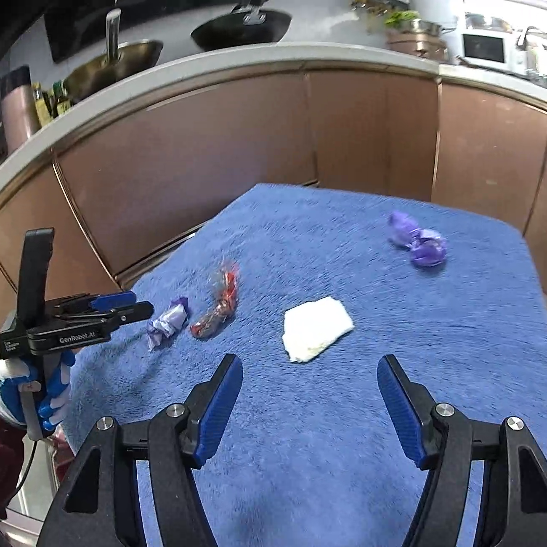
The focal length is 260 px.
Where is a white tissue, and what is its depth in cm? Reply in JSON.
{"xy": [316, 328], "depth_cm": 25.6}
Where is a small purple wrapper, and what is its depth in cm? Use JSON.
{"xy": [167, 322], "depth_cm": 27.4}
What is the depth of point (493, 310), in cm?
25.5
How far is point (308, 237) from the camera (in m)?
0.397
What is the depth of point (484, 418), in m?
0.176
